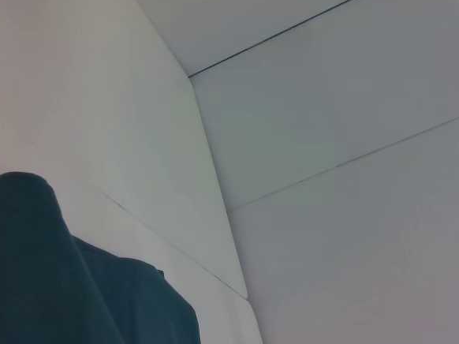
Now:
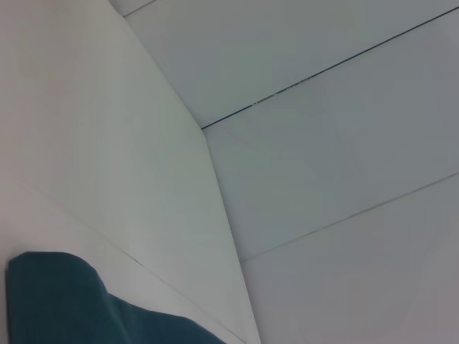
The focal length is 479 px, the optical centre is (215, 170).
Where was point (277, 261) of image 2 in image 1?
[263, 210]
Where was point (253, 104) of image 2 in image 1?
[242, 51]
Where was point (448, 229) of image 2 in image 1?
[435, 178]
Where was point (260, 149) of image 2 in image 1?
[249, 98]
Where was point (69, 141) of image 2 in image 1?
[42, 78]
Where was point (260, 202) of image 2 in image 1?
[248, 152]
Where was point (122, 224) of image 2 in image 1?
[101, 167]
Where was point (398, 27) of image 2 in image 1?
out of view
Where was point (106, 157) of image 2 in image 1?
[83, 97]
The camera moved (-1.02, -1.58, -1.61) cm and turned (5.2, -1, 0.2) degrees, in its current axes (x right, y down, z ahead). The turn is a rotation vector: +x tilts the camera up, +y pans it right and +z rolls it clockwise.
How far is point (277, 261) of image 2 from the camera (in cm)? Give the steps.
Match in image 1: (263, 210)
Lens distortion: small
Without the rotation = (263, 210) rotated by (-5.2, 1, -0.2) degrees = (272, 254)
Parallax in y = 254 - 261 = -7 px, too small to triangulate
Estimated depth ≈ 97.7 cm
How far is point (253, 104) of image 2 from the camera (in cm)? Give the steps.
Match in image 1: (242, 51)
Lens distortion: small
Without the rotation = (242, 51) rotated by (-5.2, 1, -0.2) degrees = (250, 96)
Parallax in y = 96 - 104 = -8 px, too small to triangulate
Estimated depth ≈ 119.4 cm
